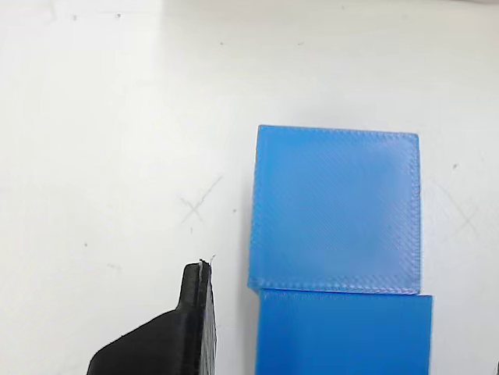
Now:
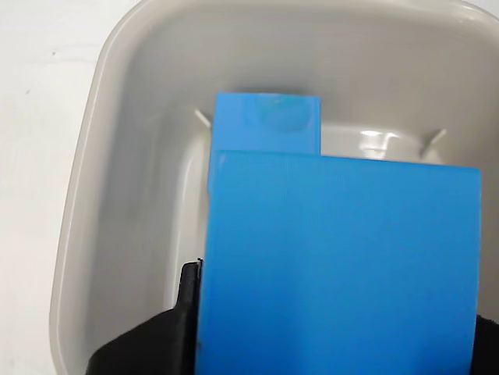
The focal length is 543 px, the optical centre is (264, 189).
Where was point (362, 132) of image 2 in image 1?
out of view
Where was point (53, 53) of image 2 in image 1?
out of view
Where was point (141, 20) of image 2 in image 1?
out of view
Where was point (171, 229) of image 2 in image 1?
out of view
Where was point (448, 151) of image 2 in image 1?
out of view
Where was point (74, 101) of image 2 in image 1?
out of view
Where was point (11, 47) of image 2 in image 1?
out of view
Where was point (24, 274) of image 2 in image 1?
out of view
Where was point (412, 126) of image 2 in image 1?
out of view
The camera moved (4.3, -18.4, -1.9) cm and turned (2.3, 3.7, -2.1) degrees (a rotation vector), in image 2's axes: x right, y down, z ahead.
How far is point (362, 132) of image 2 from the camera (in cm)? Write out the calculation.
In image 1: out of view, so can't triangulate
Depth by eye ~ 28.5 cm
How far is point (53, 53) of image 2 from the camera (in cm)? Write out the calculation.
In image 1: out of view, so can't triangulate
Depth by eye ~ 30.6 cm
